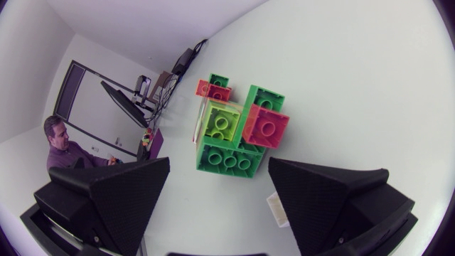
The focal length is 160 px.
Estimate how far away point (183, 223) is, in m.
0.259
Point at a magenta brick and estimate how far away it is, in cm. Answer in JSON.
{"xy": [266, 124], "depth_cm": 13.6}
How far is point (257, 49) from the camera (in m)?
0.302
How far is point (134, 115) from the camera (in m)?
0.800
